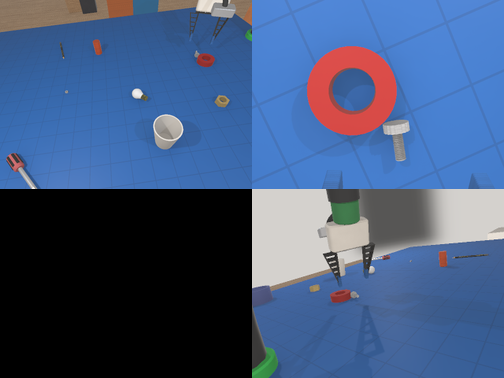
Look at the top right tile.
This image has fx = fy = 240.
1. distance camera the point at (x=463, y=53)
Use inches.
Around 7 in.
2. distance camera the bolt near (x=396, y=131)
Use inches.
Around 7 in.
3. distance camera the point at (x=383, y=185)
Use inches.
Around 7 in.
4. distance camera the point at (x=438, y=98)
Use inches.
Around 7 in.
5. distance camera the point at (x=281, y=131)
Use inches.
Around 7 in.
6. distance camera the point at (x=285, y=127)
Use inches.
Around 7 in.
